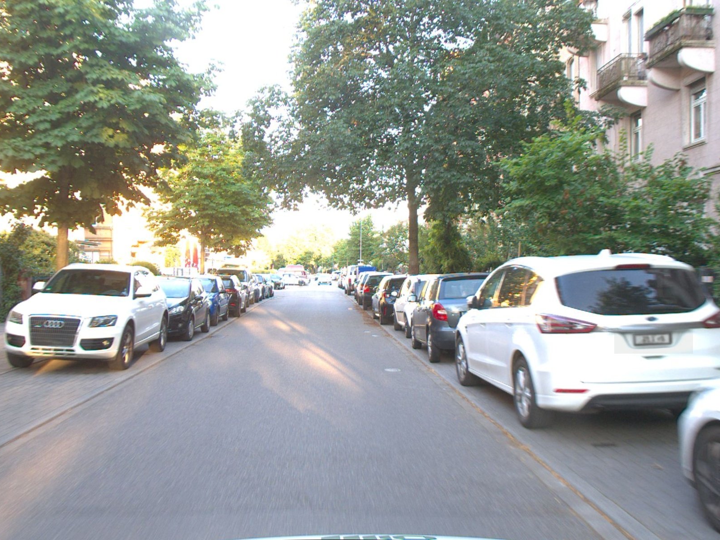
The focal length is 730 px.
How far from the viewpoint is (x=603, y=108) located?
2791cm

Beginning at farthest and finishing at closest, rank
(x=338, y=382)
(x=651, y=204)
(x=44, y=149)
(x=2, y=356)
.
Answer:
(x=651, y=204) → (x=44, y=149) → (x=2, y=356) → (x=338, y=382)

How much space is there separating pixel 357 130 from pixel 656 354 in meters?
19.8

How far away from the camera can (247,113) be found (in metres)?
25.7

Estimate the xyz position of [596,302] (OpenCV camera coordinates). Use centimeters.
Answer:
(213, 28, 660)

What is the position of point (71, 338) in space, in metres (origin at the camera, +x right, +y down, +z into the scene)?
(-4.33, 0.98, 10.80)

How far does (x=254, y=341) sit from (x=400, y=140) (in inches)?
420

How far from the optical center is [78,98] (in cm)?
1440

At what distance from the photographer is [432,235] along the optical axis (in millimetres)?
31873

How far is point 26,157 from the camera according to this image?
1305 centimetres

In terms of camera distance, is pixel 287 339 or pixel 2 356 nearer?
pixel 2 356

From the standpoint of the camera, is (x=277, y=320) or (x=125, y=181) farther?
(x=277, y=320)

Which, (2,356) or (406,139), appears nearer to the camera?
(2,356)

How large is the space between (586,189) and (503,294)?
342 inches

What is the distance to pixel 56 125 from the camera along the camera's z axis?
545 inches

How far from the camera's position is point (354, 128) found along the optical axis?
2557cm

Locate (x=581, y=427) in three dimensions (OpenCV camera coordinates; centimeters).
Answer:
(213, 145, 707)

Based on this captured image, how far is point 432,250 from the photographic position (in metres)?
32.7

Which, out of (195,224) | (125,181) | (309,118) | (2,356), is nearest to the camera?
(2,356)

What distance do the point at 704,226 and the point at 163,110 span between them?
446 inches

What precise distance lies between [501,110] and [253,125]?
834 cm

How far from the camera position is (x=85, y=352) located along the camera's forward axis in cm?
1106

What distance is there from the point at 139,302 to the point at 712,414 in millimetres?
10233
